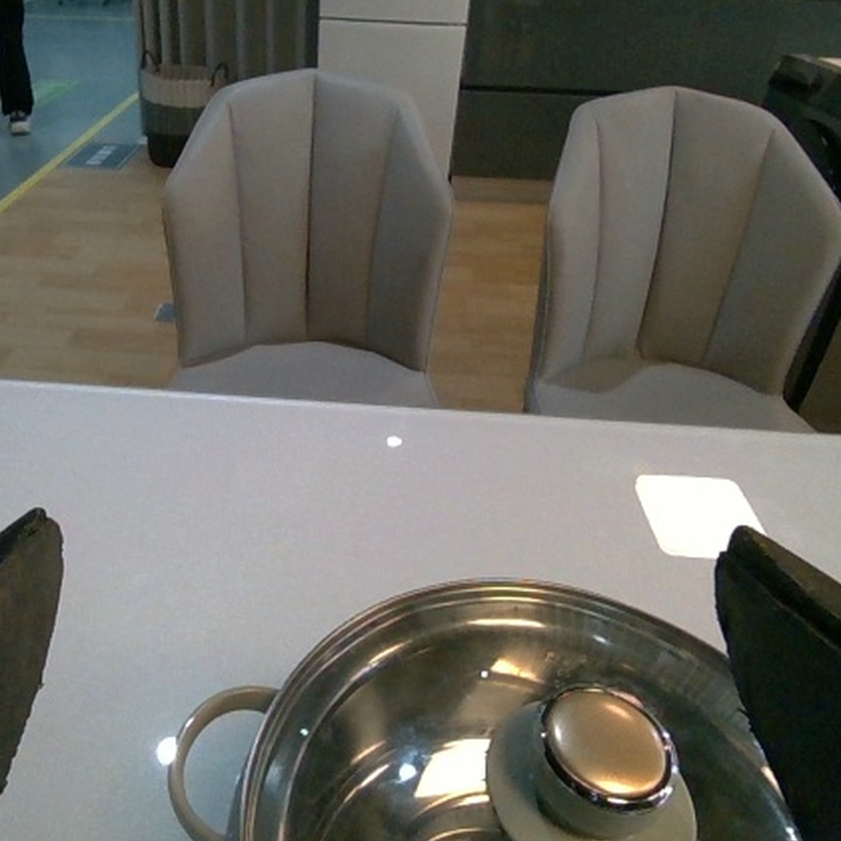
Q: What 3D move, in the hand's own frame, puts the fingertips on the lid knob at pixel (598, 750)? Report lengths in m.
A: right by 0.088 meters, down by 0.174 meters and forward by 0.091 meters
Q: How far should the end effector advance along its axis to be level with the pot at pixel (334, 724)? Report lengths in m.
A: ~0.152 meters
Q: Tell me whether the hand should shift up or down, as the wrist camera sees it, to point at the pot at pixel (334, 724).
A: down
